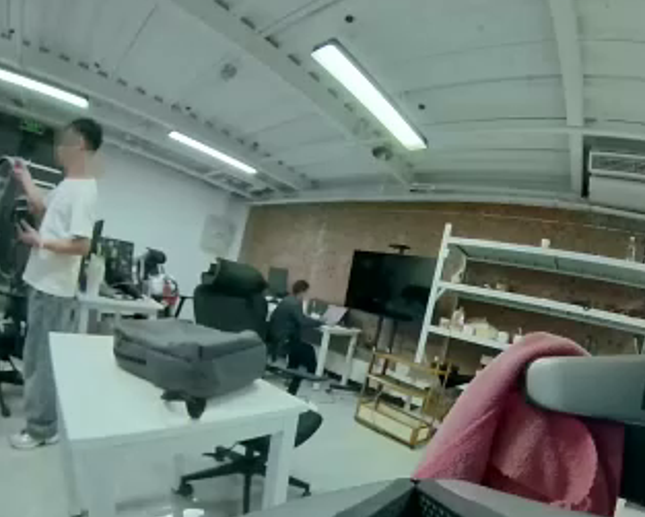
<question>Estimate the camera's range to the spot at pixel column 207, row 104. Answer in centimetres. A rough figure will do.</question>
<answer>382 cm.</answer>
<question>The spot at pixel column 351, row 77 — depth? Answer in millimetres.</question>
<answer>2106 mm.</answer>
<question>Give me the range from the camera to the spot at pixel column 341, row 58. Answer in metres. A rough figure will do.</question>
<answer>1.96 m.</answer>
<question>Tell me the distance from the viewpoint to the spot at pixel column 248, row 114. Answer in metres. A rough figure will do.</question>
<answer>3.88 m.</answer>
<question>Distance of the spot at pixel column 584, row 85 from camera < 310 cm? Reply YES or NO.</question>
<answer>YES.</answer>
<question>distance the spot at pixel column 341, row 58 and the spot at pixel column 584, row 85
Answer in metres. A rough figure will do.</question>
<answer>1.67 m.</answer>
